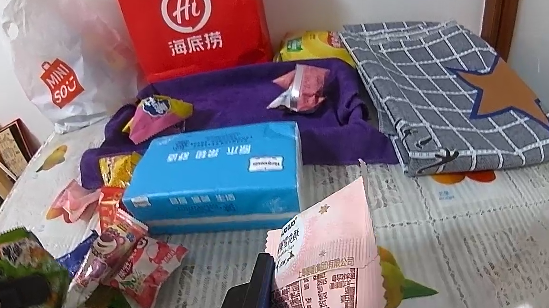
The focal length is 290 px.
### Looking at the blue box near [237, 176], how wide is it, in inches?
3.7 in

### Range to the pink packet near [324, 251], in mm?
86 mm

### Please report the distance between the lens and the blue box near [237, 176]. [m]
0.221 m

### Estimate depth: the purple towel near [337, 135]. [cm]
28.8 cm

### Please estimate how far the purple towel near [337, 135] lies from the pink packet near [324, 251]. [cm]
21.6 cm

